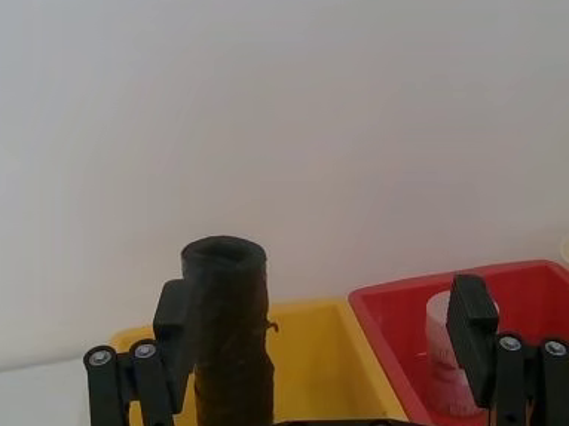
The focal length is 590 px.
The range from the camera to the surface at (565,247) is 53.3cm.
Of the surface at (217,180) and the surface at (544,192), nearest the camera position is the surface at (217,180).
The depth at the surface at (251,177) is 49.4cm.
The surface at (437,134) sits 51.8cm from the camera.
Taking depth into account, the surface at (447,153) and the surface at (565,247) are 14.2cm apart.
The surface at (150,220) has a depth from the camera of 48.3cm.
